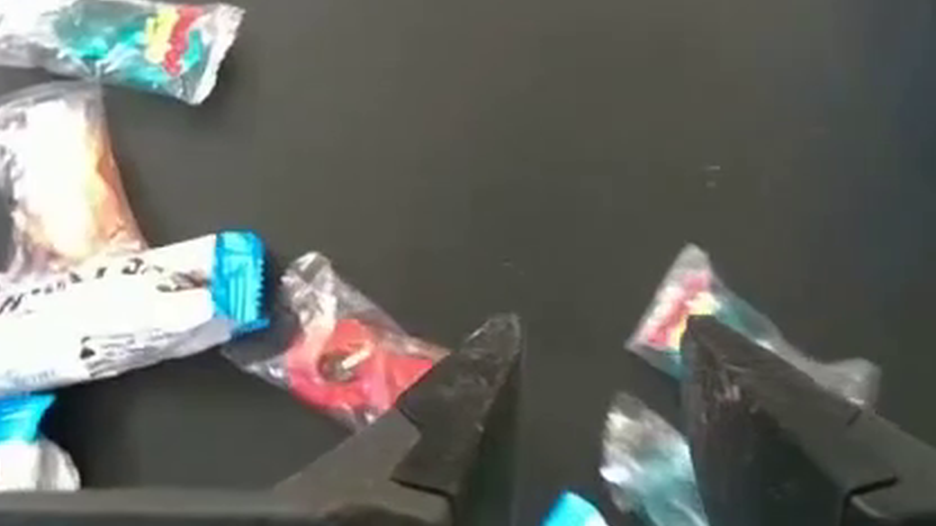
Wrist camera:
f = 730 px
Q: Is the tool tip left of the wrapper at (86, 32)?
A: no
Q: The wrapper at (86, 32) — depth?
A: approx. 226 mm
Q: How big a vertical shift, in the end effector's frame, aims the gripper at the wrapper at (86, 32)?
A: 35 mm up
